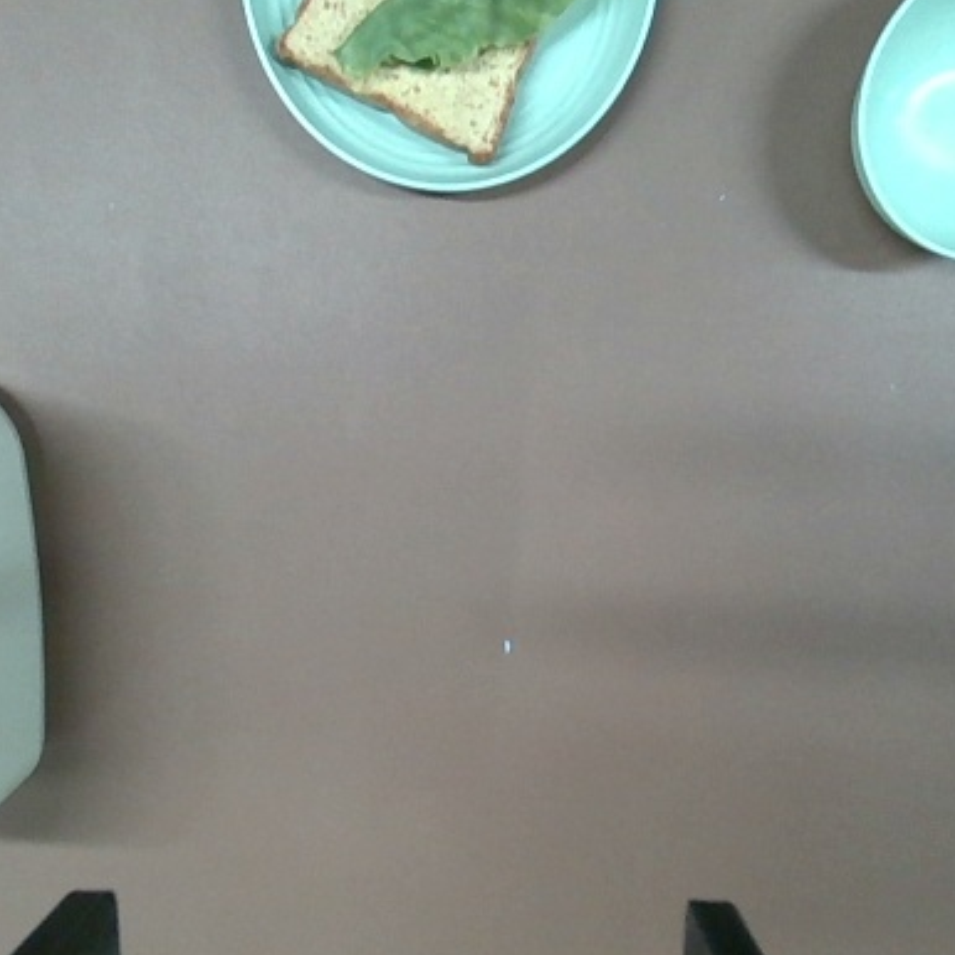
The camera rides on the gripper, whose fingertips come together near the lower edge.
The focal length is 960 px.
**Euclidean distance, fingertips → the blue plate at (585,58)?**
45.0 cm.

